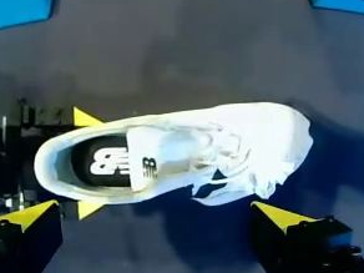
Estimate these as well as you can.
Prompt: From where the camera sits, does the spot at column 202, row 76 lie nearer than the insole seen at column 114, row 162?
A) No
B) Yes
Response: A) No

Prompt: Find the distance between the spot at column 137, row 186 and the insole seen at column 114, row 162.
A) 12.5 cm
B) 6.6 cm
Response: B) 6.6 cm

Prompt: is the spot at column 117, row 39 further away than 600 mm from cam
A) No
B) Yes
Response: A) No

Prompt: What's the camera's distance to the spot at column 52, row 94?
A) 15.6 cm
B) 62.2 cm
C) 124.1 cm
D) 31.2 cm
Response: D) 31.2 cm

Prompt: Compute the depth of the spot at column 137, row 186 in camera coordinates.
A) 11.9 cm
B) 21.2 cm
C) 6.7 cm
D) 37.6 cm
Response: B) 21.2 cm

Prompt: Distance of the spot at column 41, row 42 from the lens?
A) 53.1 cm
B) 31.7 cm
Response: B) 31.7 cm

